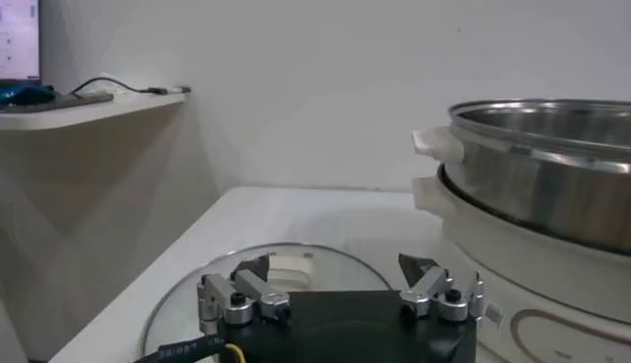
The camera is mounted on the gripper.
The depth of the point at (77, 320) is 102 centimeters.
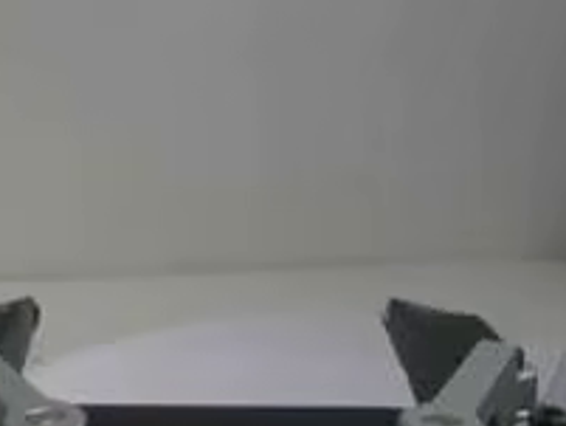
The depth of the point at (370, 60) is 66 centimeters.
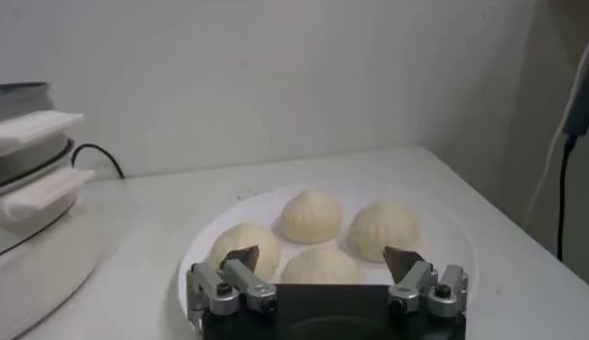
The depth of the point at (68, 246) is 37 centimeters.
